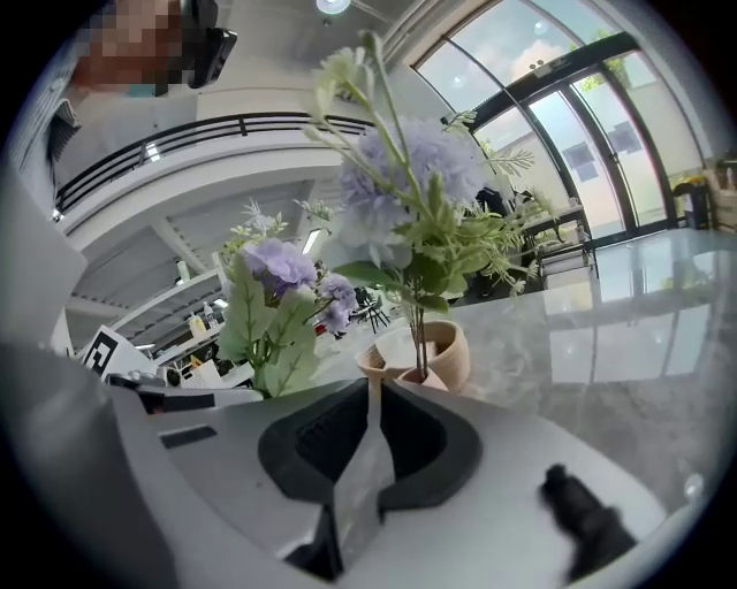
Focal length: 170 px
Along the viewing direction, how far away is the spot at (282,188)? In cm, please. About 211.9 cm.
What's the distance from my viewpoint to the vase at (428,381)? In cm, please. About 14.2 cm.
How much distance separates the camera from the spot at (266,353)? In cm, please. About 13.2 cm.
